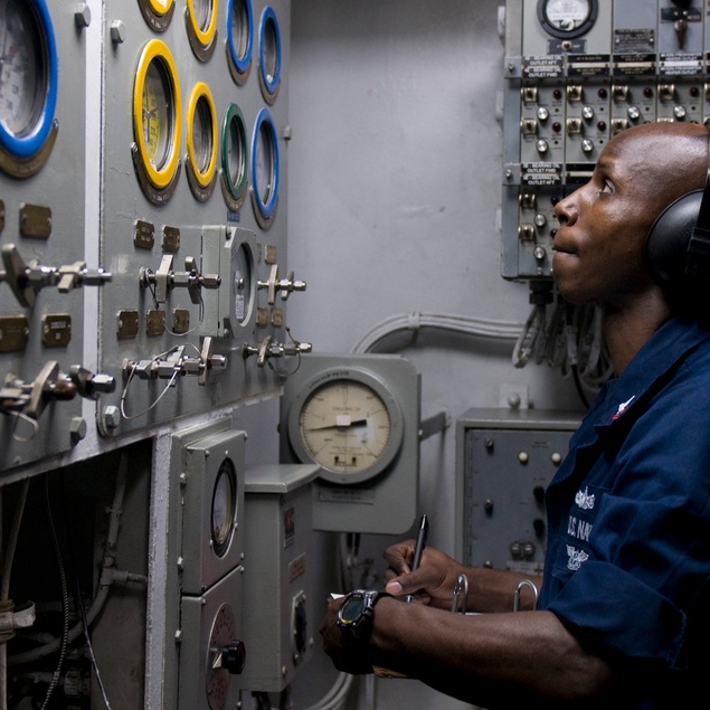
The distance of the black headset located at 699,230 from the headset ear cup located at 672,240 is about 0.04 m.
The direct distance between the ballpoint pen located at 418,549 and the surface at 684,597 works out to 0.32 m.
The headset ear cup appears at a camera distance of 1.68 m.
The surface at 687,414 and the surface at 669,446 sit about 0.04 m from each other.
From the viewpoint of this photo, the ballpoint pen is 1.73 m away.
